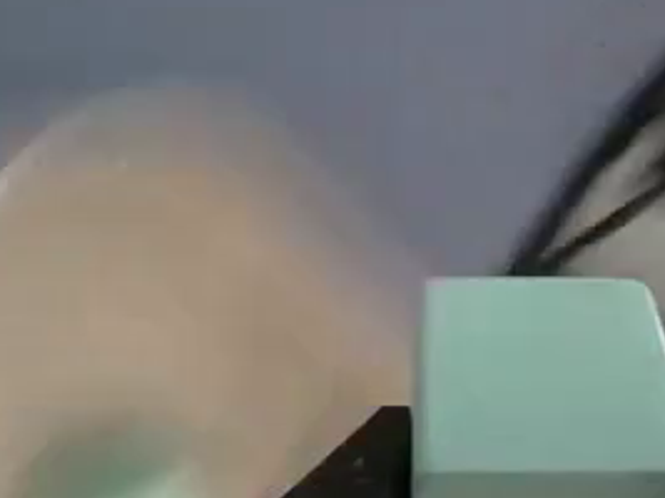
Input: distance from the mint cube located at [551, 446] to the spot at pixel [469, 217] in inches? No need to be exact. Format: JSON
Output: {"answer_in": 7}
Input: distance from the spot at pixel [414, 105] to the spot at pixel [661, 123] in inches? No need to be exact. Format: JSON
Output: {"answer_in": 4}
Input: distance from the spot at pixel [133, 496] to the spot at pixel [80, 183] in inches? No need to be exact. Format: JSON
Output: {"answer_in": 3}
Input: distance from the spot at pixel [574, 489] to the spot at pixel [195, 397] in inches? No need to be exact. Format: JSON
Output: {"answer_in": 6}
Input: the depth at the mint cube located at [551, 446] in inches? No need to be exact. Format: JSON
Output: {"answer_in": 3}
